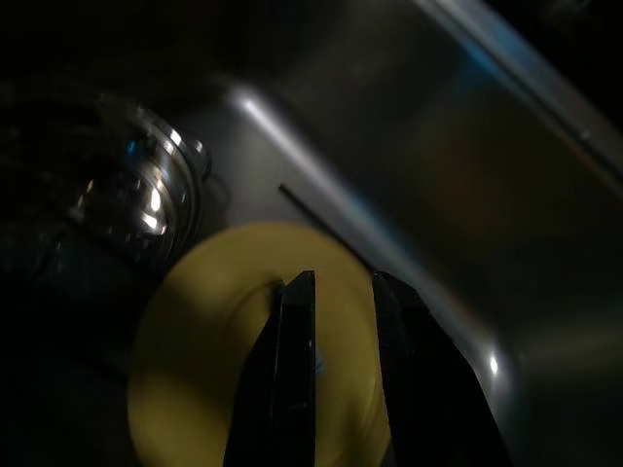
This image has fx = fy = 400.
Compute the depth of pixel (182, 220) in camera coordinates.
About 268 millimeters
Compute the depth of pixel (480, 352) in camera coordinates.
About 332 millimeters
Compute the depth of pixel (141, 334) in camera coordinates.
About 210 millimeters
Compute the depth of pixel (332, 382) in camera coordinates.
About 244 millimeters
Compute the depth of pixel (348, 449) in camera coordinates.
About 229 millimeters
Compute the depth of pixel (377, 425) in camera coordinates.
About 244 millimeters
